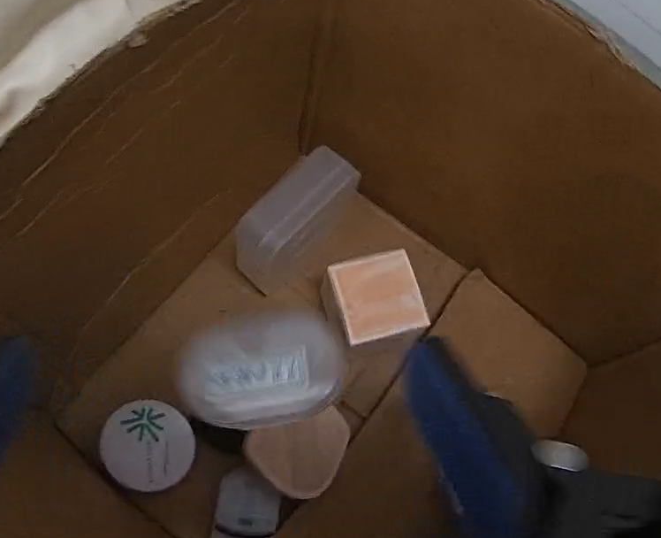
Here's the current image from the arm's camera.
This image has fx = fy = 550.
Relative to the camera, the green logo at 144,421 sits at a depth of 0.300 m.
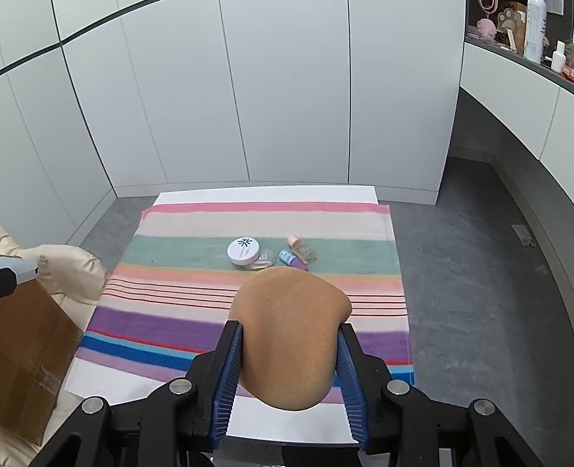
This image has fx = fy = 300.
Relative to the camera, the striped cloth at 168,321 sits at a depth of 0.448 m.
